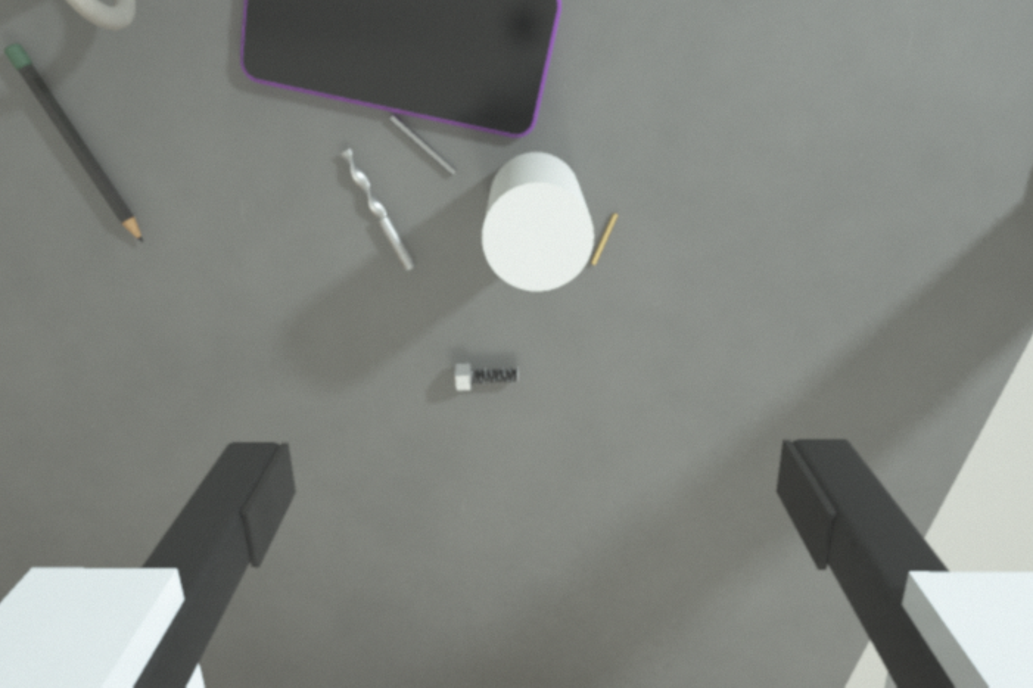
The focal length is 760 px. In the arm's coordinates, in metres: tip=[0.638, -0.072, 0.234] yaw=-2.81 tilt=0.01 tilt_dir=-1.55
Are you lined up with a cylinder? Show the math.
Cylinder: pixel (537, 223)
Spot straight below the gripper: (526, 226)
Gap right in the picture ≈ 0.005 m
Gap up in the picture ≈ 0.002 m
Picture right, in the arm's axes = (cos(yaw), sin(yaw)) = (cos(-2.81), sin(-2.81)) = (-0.946, -0.326)
Picture up, in the arm's axes = (-sin(yaw), cos(yaw)) = (0.326, -0.946)
Move = gap right × picture right + gap up × picture up = 0.005 × (-0.946, -0.326) + 0.002 × (0.326, -0.946) = (-0.004, -0.004) m
Goal = tip + move = (0.638, -0.072) + (-0.004, -0.004) = (0.634, -0.076) m
Distance to move = √((-0.004)² + (-0.004)²) = 0.006 m
Lined up (within 0.02 m)? 0.006 < 0.02, so yes
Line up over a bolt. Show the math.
Bolt: pixel (482, 376)
Spot straight below the gripper: (526, 226)
Gap right in the picture ≈ -0.028 m
Gap up in the picture ≈ -0.109 m
Picture right, in the arm's axes = (cos(yaw), sin(yaw)) = (cos(-2.81), sin(-2.81)) = (-0.946, -0.326)
Picture up, in the arm's axes = (-sin(yaw), cos(yaw)) = (0.326, -0.946)
Move = gap right × picture right + gap up × picture up = -0.028 × (-0.946, -0.326) + (-0.109) × (0.326, -0.946) = (-0.009, 0.112) m
Goal = tip + move = (0.638, -0.072) + (-0.009, 0.112) = (0.629, 0.040) m
Distance to move = √((-0.009)² + 0.112²) = 0.112 m
Lined up before the move (within 0.02 m)? 0.112 ≥ 0.02, so no
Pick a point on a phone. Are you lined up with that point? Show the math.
Phone: pixel (408, 46)
Spot straight below the gripper: (526, 226)
Gap right in the picture ≈ -0.059 m
Gap up in the picture ≈ 0.076 m
Picture right, in the arm's axes = (cos(yaw), sin(yaw)) = (cos(-2.81), sin(-2.81)) = (-0.946, -0.326)
Picture up, in the arm's axes = (-sin(yaw), cos(yaw)) = (0.326, -0.946)
Move = gap right × picture right + gap up × picture up = -0.059 × (-0.946, -0.326) + 0.076 × (0.326, -0.946) = (0.081, -0.053) m
Goal = tip + move = (0.638, -0.072) + (0.081, -0.053) = (0.719, -0.125) m
Distance to move = √(0.081² + (-0.053)²) = 0.097 m
Lined up (within 0.02 m)? 0.097 ≥ 0.02, so no
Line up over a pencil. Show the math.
Pencil: pixel (71, 136)
Spot straight below the gripper: (526, 226)
Gap right in the picture ≈ -0.248 m
Gap up in the picture ≈ 0.037 m
Picture right, in the arm's axes = (cos(yaw), sin(yaw)) = (cos(-2.81), sin(-2.81)) = (-0.946, -0.326)
Picture up, in the arm's axes = (-sin(yaw), cos(yaw)) = (0.326, -0.946)
Move = gap right × picture right + gap up × picture up = -0.248 × (-0.946, -0.326) + 0.037 × (0.326, -0.946) = (0.247, 0.046) m
Goal = tip + move = (0.638, -0.072) + (0.247, 0.046) = (0.885, -0.026) m
Distance to move = √(0.247² + 0.046²) = 0.251 m
Lined up before the move (within 0.02 m)? 0.251 ≥ 0.02, so no
